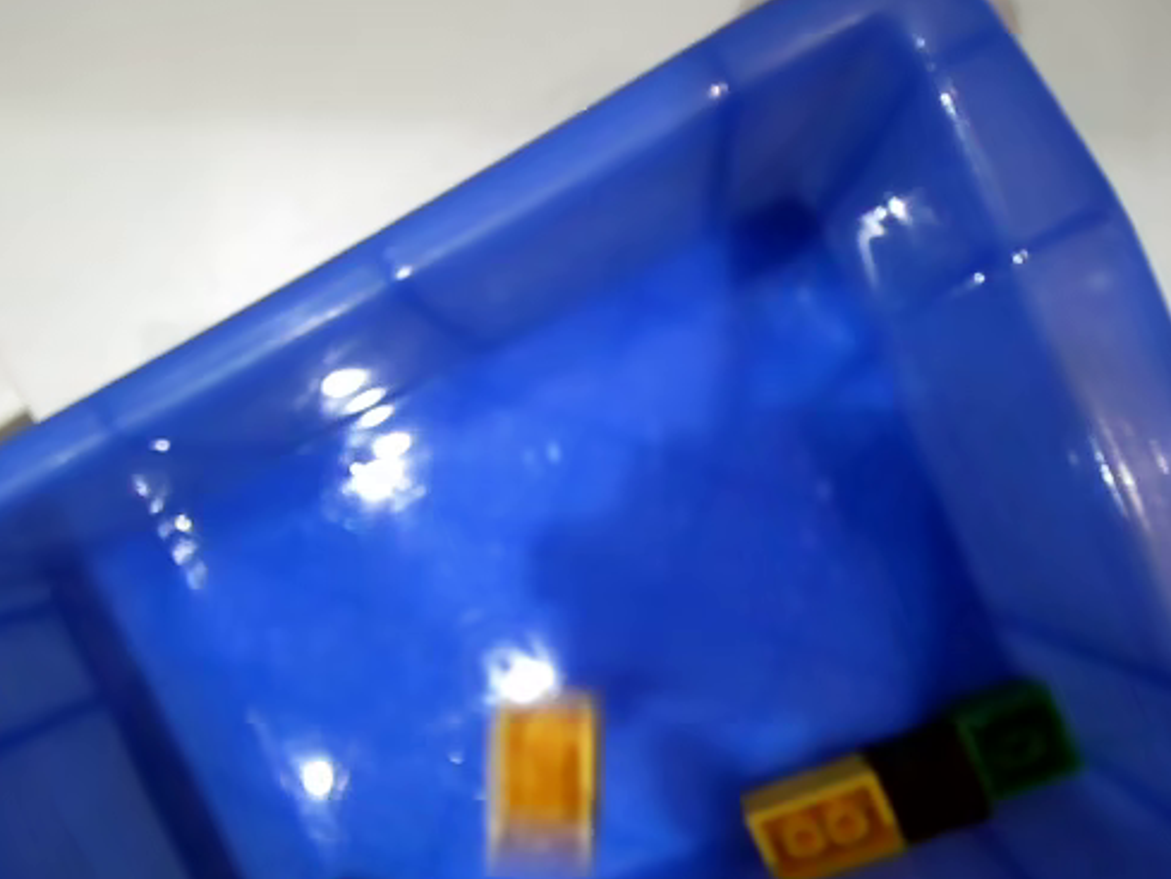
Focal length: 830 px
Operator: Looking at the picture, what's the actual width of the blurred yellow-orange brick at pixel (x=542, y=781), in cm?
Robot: 2.5 centimeters
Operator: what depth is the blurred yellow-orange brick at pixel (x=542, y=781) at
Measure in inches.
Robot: 7.7 inches
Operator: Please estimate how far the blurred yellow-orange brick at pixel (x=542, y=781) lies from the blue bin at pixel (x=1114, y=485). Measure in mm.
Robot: 133 millimeters
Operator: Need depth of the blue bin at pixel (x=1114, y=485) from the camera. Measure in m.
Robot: 0.111 meters
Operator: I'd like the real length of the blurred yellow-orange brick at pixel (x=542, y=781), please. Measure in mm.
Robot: 40 millimeters
